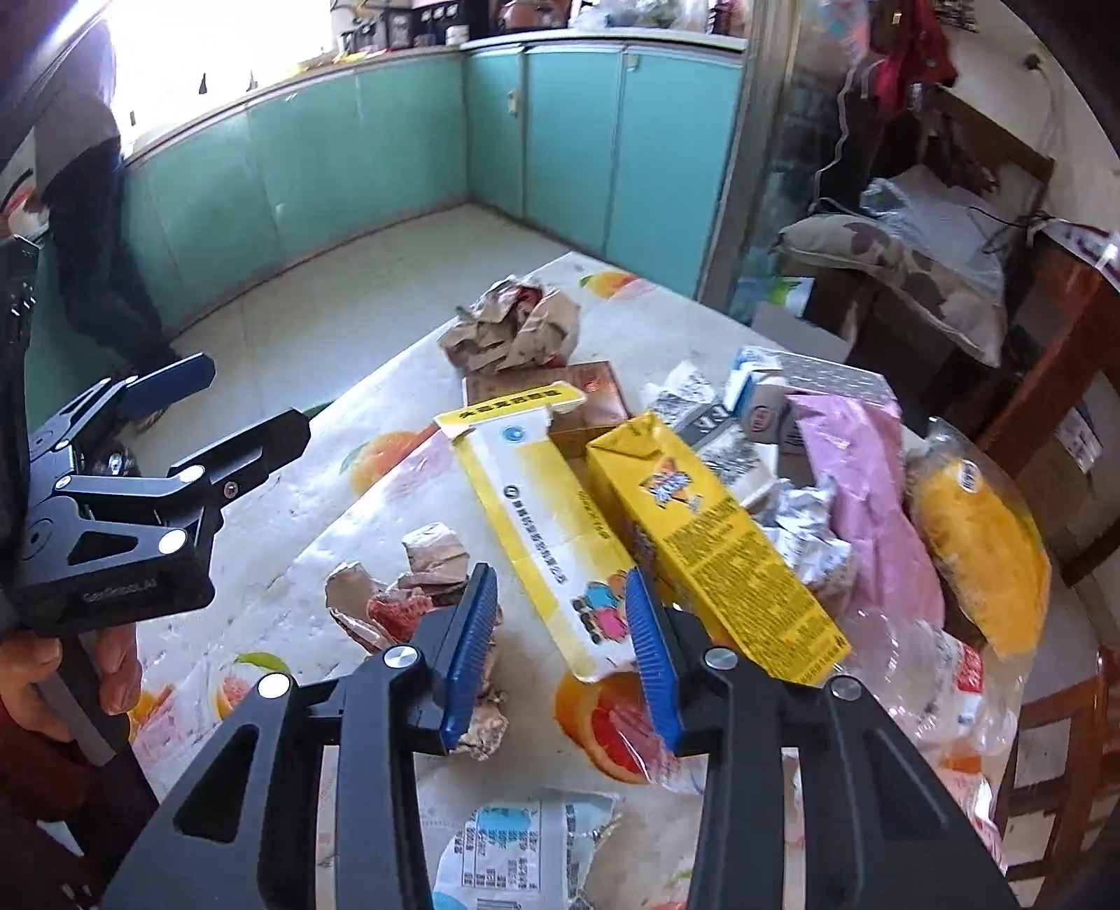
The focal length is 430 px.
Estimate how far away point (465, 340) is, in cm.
25.1
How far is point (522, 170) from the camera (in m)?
1.225
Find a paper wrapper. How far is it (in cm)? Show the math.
Pixel: (519, 323)
Edge pixels: (447, 330), (579, 316)
Span in the image = sqrt((579 - 447)**2 + (330 - 316)**2) = 133 px
True span ~ 7.8 cm
Distance from the camera = focal length * true span / span in the image = 430 * 7.8 / 133 = 25.2 cm
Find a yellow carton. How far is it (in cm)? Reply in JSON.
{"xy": [713, 561], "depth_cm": 14.5}
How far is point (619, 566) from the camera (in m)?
0.152
